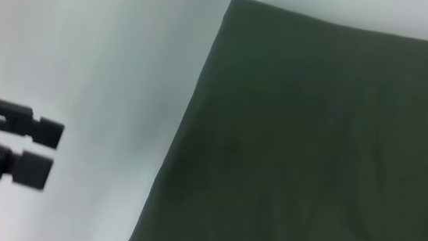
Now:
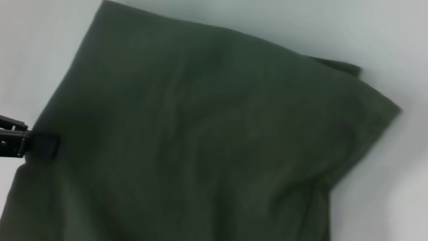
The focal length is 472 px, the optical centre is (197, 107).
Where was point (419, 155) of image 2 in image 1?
out of view
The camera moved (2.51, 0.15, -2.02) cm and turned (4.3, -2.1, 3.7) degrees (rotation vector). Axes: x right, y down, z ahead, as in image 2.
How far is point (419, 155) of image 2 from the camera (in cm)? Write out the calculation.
Same point in image 1: out of view, so can't triangulate
Depth ≈ 29.8 cm
